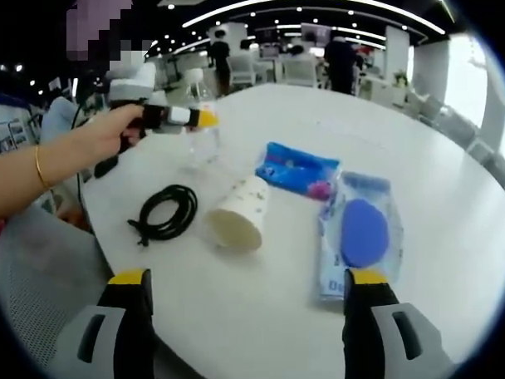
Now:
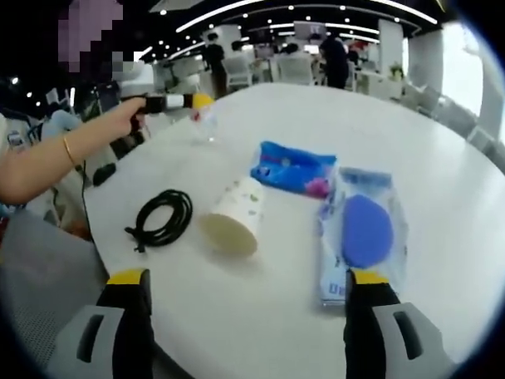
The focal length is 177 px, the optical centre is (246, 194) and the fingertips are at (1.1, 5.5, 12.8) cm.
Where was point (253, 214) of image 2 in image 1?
[259, 211]
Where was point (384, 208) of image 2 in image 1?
[383, 212]
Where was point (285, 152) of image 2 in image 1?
[290, 153]
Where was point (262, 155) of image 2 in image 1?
[268, 155]
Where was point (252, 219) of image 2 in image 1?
[259, 216]
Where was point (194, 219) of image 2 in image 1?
[200, 214]
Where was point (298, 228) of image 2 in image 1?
[300, 227]
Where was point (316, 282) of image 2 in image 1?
[316, 278]
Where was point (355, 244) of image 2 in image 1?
[353, 245]
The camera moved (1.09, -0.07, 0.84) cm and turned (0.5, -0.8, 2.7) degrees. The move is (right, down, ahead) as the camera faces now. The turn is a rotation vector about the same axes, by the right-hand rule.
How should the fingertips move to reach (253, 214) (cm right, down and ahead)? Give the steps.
Same point in image 1: (259, 211)
Lens distortion: small
Corrected for the turn = (259, 211) rotated by (-0.5, 0.8, -2.7) degrees = (262, 212)
Shift in x = 262 − 253 = 9 px, too small to triangulate
Depth by eye ≈ 18.0 cm
Right of the camera = (x − centre x) × depth ÷ focal length = (253 − 246) × 18.0 ÷ 177 = 0.7 cm
Down from the camera = (y − centre y) × depth ÷ focal length = (214 − 194) × 18.0 ÷ 177 = 2.0 cm
Offset = (right, down, depth) − fingertips = (0.7, 2.0, 18.0) − (1.1, 5.5, 12.8) = (-0.4, -3.5, 5.2) cm
Is that point where the fingertips would close? no
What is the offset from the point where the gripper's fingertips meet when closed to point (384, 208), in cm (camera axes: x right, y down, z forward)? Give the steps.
Same point in image 1: (383, 212)
Lens distortion: too large to triangulate
Depth by eye ≈ 19.4 cm
Right of the camera ≈ 19.8 cm
Down from the camera ≈ 2.0 cm
Offset = (right, down, depth) − fingertips = (19.8, 2.0, 19.4) − (1.1, 5.5, 12.8) = (18.7, -3.5, 6.6) cm
Is that point where the fingertips would close? no
